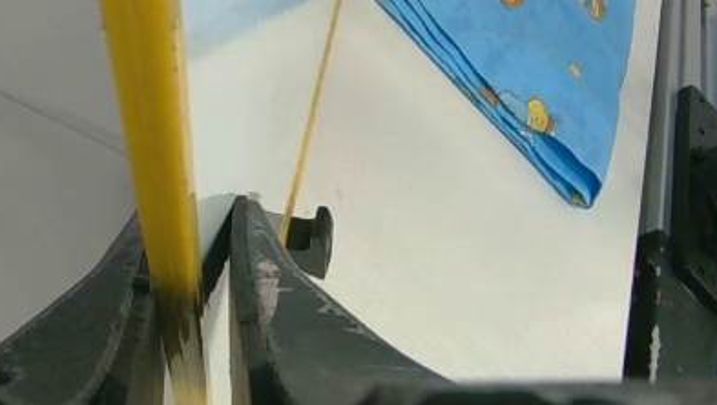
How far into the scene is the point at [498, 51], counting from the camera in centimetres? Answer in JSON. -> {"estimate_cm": 46.4}
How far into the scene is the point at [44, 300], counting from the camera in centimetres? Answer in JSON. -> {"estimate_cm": 23.0}
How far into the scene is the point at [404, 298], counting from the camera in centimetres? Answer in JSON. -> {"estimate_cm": 34.4}
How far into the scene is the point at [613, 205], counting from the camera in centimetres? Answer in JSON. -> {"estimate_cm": 50.7}
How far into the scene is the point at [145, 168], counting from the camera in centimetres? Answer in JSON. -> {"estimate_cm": 8.3}
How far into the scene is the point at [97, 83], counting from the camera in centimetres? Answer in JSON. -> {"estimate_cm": 27.0}
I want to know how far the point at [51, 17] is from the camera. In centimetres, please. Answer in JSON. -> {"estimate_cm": 26.7}
